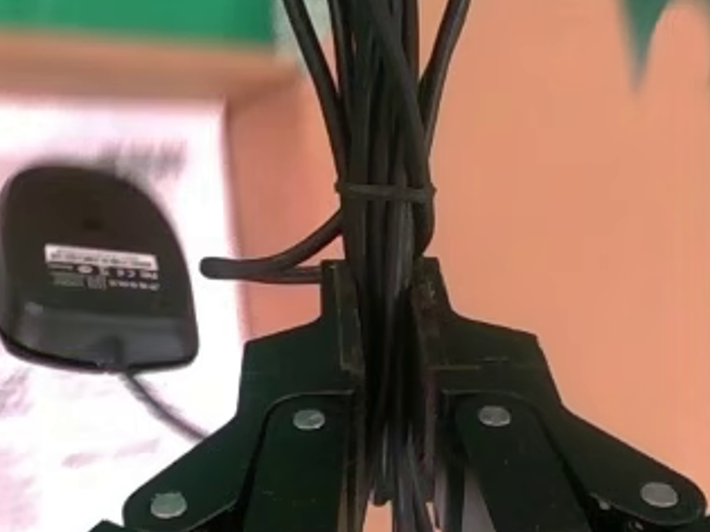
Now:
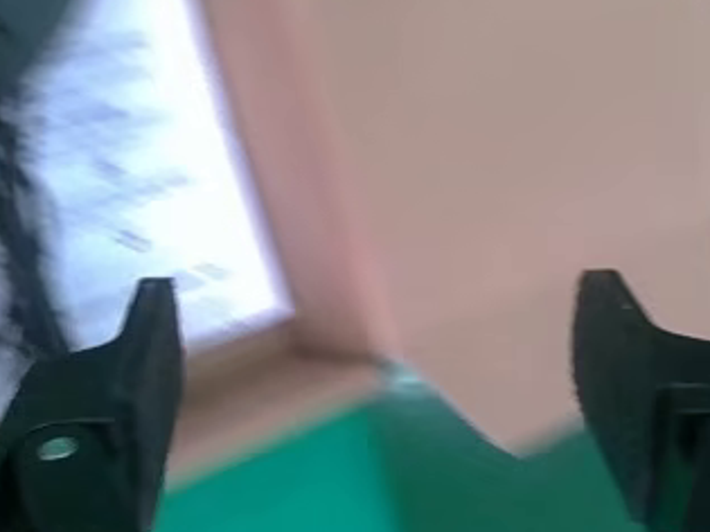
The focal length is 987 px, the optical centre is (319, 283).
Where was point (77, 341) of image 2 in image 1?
out of view
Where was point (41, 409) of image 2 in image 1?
on the gripper
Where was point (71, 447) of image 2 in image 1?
on the gripper
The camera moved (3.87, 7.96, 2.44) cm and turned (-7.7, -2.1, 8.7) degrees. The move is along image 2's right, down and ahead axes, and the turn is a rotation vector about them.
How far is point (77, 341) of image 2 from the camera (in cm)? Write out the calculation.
In image 1: out of view, so can't triangulate
Depth: about 32.3 cm
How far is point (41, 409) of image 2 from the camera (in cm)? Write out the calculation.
In image 1: it moves with the camera, so can't triangulate
Depth: about 12.0 cm
